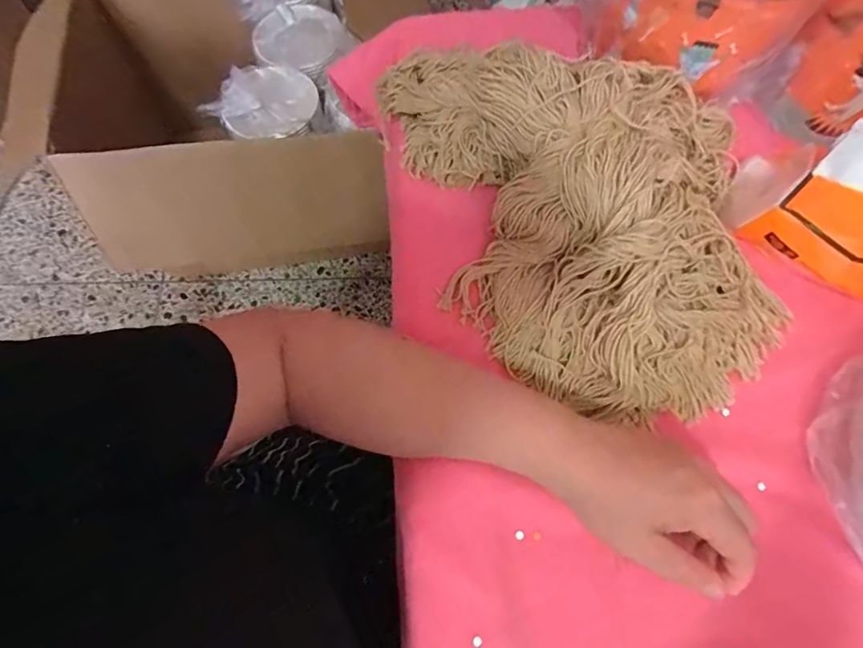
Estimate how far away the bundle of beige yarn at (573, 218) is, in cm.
36.6
